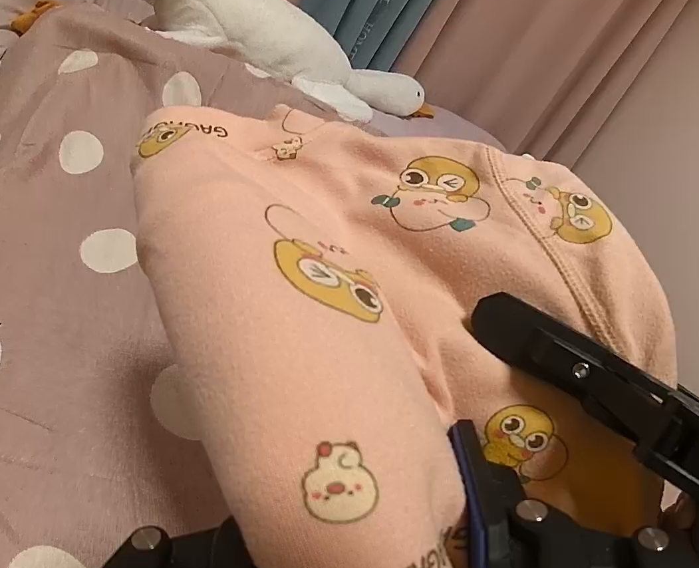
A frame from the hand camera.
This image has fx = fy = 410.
Is the separation between the surface at (535, 209) and the camera under 77 mm?
No
Quick check: how far is the surface at (412, 226) from the surface at (453, 511)?
98 mm
Estimate depth: the surface at (185, 28).
556 mm
Which is farther from the spot the photo was taken from, the surface at (453, 511) or the surface at (316, 79)?
The surface at (316, 79)
The surface at (500, 484) is how far from the camera?
83 mm
